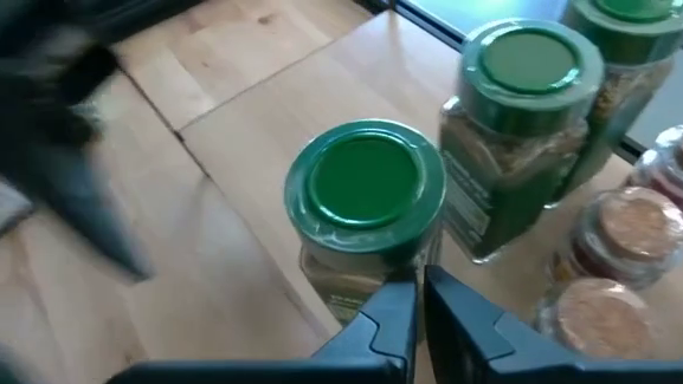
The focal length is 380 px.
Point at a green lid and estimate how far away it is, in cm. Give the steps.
Pixel: (530, 80)
Opposite edges: (460, 68), (598, 88)
Apparent span = √((598 − 460)² + (88 − 68)²) = 139 px
True span ≈ 4.2 cm
Distance = focal length × true span / apparent span = 380 × 4.2 / 139 = 11.5 cm
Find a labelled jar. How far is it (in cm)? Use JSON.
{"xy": [622, 247], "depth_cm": 14.1}
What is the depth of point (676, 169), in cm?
16.1
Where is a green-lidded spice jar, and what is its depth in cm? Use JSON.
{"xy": [635, 28], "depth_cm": 12.7}
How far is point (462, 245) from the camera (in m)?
0.20
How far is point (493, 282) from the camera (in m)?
0.20
